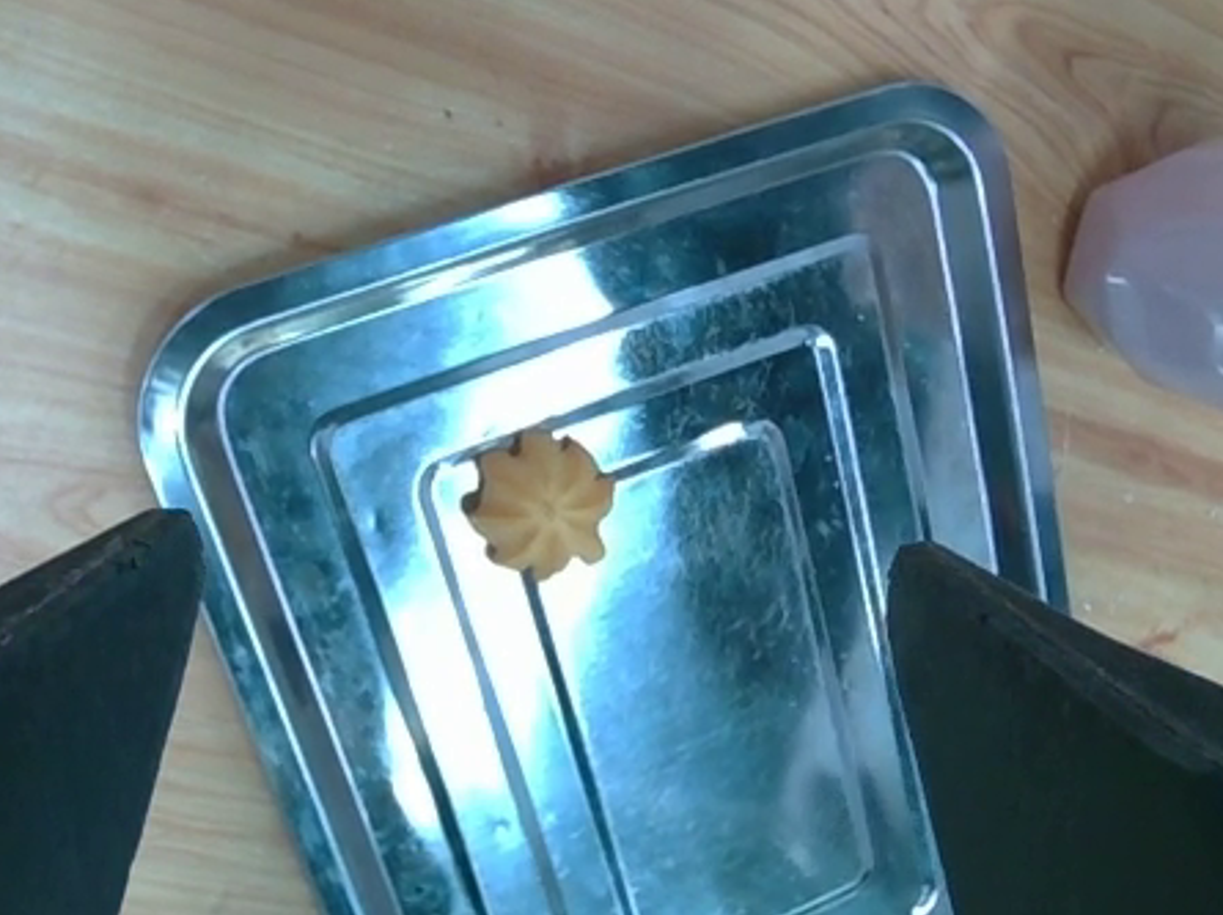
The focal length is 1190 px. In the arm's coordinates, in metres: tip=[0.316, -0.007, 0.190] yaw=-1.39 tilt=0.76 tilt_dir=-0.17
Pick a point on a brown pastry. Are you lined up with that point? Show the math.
Brown pastry: at (537, 504)
Where the gripper would land, going straight down: (345, 364)
Offset right in the picture ≈ 0.053 m
Offset up in the picture ≈ -0.040 m
Picture right, in the arm's axes = (cos(yaw), sin(yaw)) = (cos(-1.39), sin(-1.39)) = (0.180, -0.984)
Picture up, in the arm's axes = (-sin(yaw), cos(yaw)) = (0.984, 0.180)
Move = offset right × picture right + offset up × picture up = 0.053 × (0.180, -0.984) + (-0.040) × (0.984, 0.180) = (-0.030, -0.059) m
Goal = tip + move = (0.316, -0.007) + (-0.030, -0.059) = (0.286, -0.066) m
Distance to move = √((-0.030)² + (-0.059)²) = 0.066 m
Lined up (within 0.02 m)? 0.066 ≥ 0.02, so no
